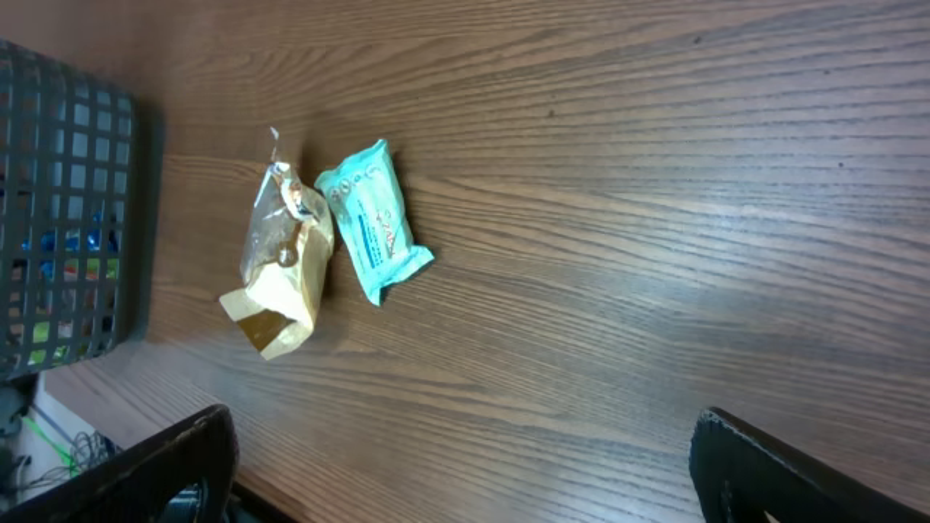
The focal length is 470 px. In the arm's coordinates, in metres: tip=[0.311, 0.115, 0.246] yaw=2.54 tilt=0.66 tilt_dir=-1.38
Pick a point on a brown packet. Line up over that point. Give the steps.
Brown packet: pixel (272, 307)
Where the gripper would land: (645, 317)
Offset right in the image ≈ -0.304 m
Offset up in the image ≈ -0.004 m
Image right, in the arm's axes = (cos(yaw), sin(yaw)) = (cos(2.54), sin(2.54)) = (-0.824, 0.566)
Image up, in the arm's axes = (-sin(yaw), cos(yaw)) = (-0.566, -0.824)
Move = offset right × image right + offset up × image up = -0.304 × (-0.824, 0.566) + (-0.004) × (-0.566, -0.824) = (0.253, -0.169) m
Target = tip + move = (0.311, 0.115) + (0.253, -0.169) = (0.564, -0.054) m
Length of the move = √(0.253² + (-0.169)²) = 0.304 m
Already lined up (within 0.02 m)? 0.304 ≥ 0.02, so no
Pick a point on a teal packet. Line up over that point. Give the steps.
Teal packet: pixel (359, 188)
Where the gripper would land: (645, 317)
Offset right in the image ≈ -0.229 m
Offset up in the image ≈ 0.101 m
Image right, in the arm's axes = (cos(yaw), sin(yaw)) = (cos(2.54), sin(2.54)) = (-0.824, 0.566)
Image up, in the arm's axes = (-sin(yaw), cos(yaw)) = (-0.566, -0.824)
Move = offset right × image right + offset up × image up = -0.229 × (-0.824, 0.566) + 0.101 × (-0.566, -0.824) = (0.132, -0.213) m
Target = tip + move = (0.311, 0.115) + (0.132, -0.213) = (0.443, -0.098) m
Length of the move = √(0.132² + (-0.213)²) = 0.251 m
Already lined up (within 0.02 m)? 0.251 ≥ 0.02, so no
